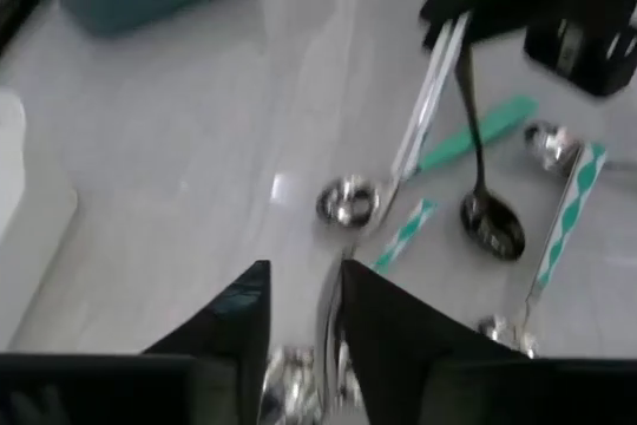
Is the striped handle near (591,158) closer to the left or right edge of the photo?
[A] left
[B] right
B
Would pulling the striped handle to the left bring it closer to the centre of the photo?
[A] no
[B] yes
B
